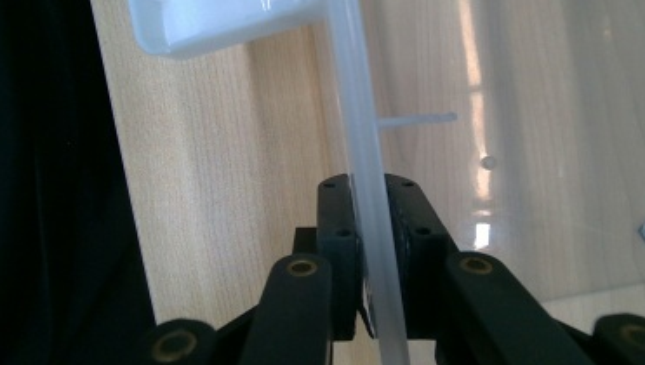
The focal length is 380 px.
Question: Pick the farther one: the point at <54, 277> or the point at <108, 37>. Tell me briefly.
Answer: Probably the point at <54, 277>.

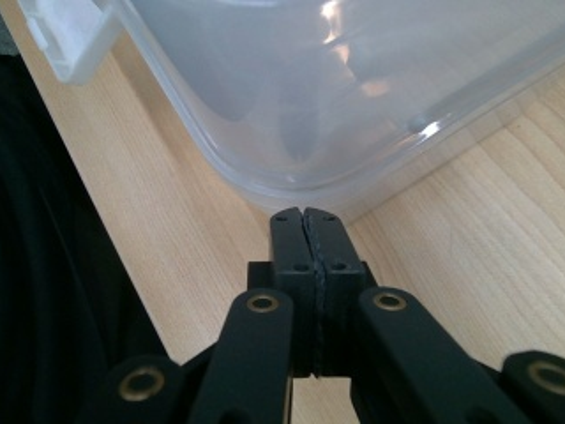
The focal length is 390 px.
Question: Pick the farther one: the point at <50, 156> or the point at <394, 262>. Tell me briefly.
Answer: Probably the point at <50, 156>.

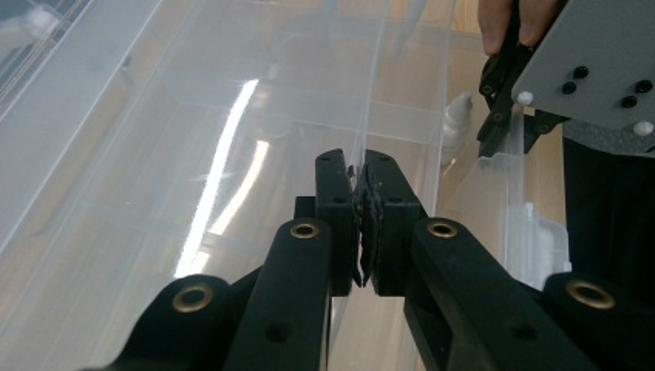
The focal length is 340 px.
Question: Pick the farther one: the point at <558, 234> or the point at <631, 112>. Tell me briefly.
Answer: Probably the point at <558, 234>.

